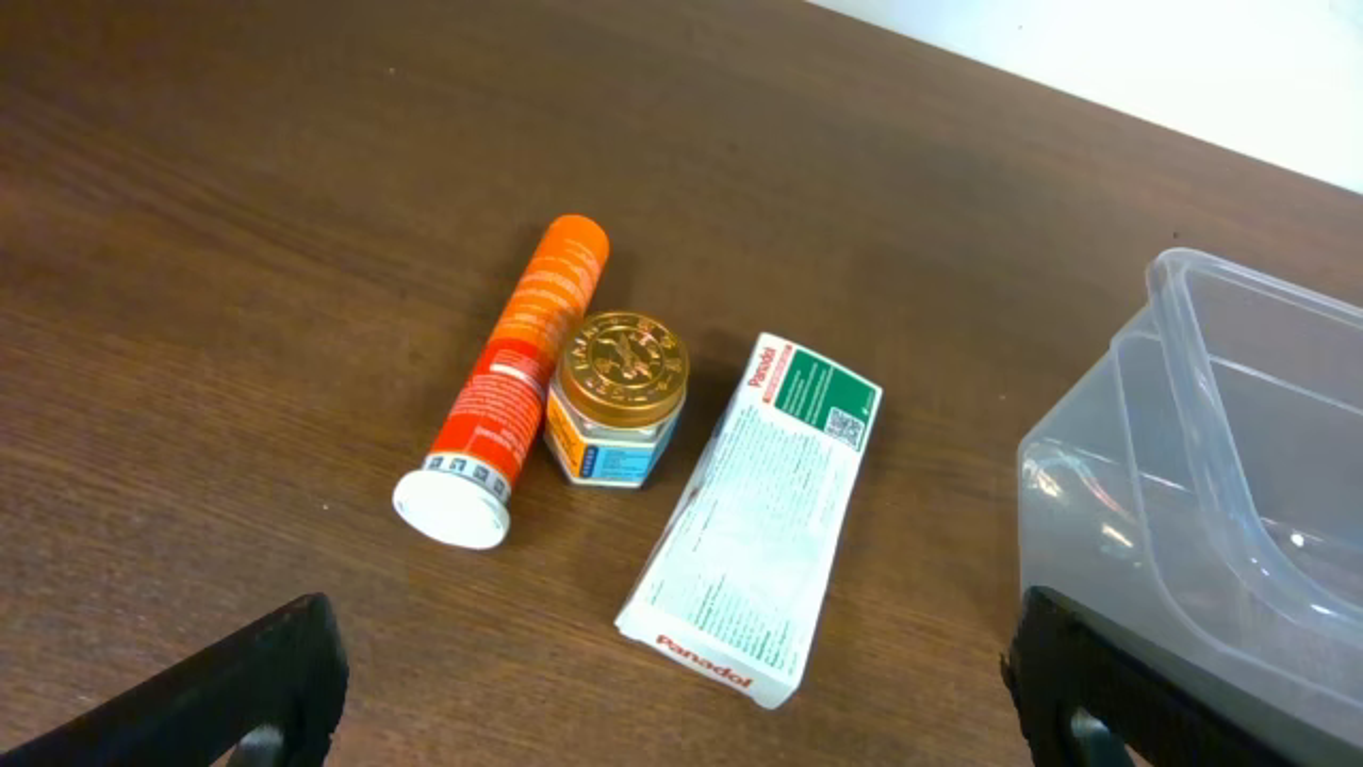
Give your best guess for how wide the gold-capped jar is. Looks like 4.0 cm.
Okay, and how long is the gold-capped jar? Probably 5.7 cm.
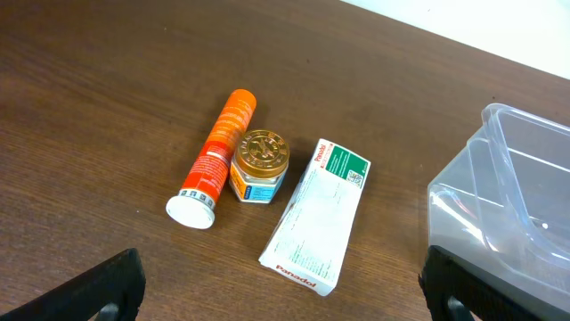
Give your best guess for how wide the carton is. Looks like 4.9 cm.
